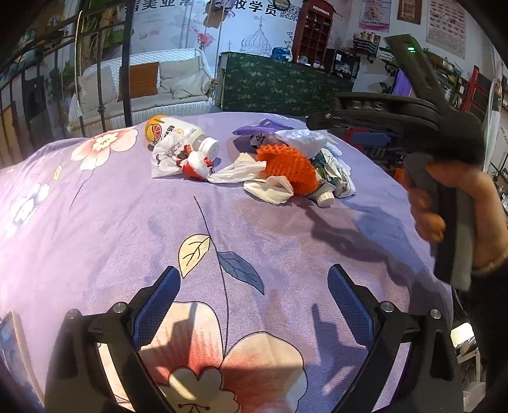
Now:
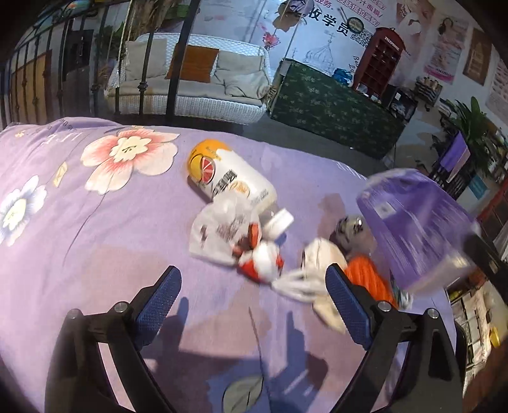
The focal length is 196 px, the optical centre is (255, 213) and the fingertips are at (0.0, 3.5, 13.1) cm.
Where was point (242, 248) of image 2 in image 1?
[181, 158]
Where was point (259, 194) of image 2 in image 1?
[189, 131]
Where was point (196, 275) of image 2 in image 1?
[156, 186]
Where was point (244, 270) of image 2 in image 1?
[185, 170]
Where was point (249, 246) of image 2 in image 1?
[185, 156]
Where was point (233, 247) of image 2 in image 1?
[176, 159]
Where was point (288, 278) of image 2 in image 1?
[219, 172]
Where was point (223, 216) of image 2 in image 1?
[166, 145]
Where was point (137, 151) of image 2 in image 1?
[111, 140]
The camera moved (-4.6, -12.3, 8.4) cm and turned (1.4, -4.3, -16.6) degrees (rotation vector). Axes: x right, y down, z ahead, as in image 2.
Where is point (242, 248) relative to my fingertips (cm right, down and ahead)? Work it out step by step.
Same point in image 1: (181, 158)
Lens distortion: too large to triangulate
Depth ≈ 17.4 cm
Right of the camera = (x − centre x) × depth / focal length = (242 − 255) × 17.4 / 196 = -1.2 cm
Down from the camera = (y − centre y) × depth / focal length = (248 − 213) × 17.4 / 196 = 3.1 cm
From the fingertips = (right, down, depth) − fingertips = (-1.2, 3.1, 17.4) − (0.0, 3.5, 13.1) = (-1.2, -0.4, 4.3) cm
Between the fingers? no
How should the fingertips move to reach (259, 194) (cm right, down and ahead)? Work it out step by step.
Same point in image 1: (189, 131)
Lens distortion: too large to triangulate
Depth ≈ 20.1 cm
Right of the camera = (x − centre x) × depth / focal length = (259 − 255) × 20.1 / 196 = 0.4 cm
Down from the camera = (y − centre y) × depth / focal length = (194 − 213) × 20.1 / 196 = -1.9 cm
From the fingertips = (right, down, depth) − fingertips = (0.4, -1.9, 20.1) − (0.0, 3.5, 13.1) = (0.4, -5.4, 7.0) cm
Between the fingers? no
